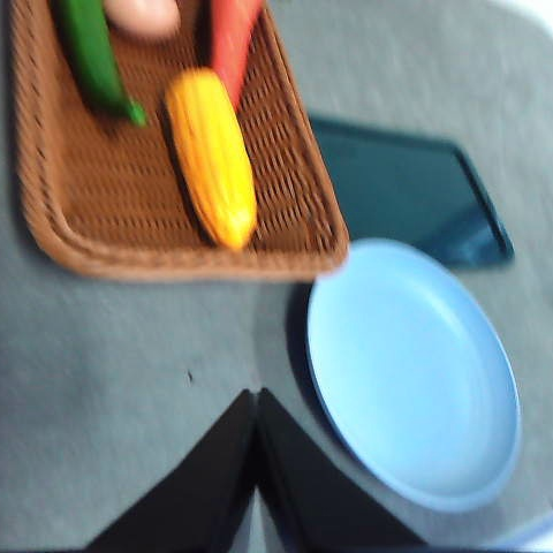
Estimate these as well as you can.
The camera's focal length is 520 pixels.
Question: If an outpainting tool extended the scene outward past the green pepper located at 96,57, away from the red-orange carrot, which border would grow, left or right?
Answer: left

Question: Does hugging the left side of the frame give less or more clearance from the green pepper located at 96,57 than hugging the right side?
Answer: less

